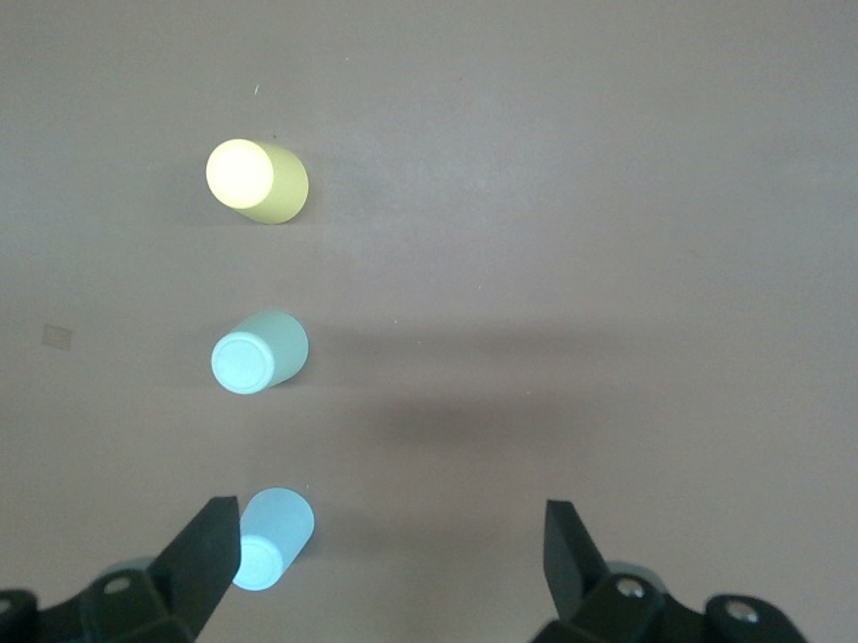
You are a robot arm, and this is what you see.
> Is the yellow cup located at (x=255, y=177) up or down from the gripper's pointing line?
Move up.
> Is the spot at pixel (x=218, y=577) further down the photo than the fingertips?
Yes.
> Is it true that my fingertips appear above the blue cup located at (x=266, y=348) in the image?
No.
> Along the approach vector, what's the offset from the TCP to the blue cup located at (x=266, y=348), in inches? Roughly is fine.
Still 11 inches.
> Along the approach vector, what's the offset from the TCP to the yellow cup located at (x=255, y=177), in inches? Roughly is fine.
Still 11 inches.
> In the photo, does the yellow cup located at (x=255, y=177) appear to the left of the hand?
yes
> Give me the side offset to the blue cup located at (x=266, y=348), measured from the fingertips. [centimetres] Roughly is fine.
Best guess: 13 centimetres left.
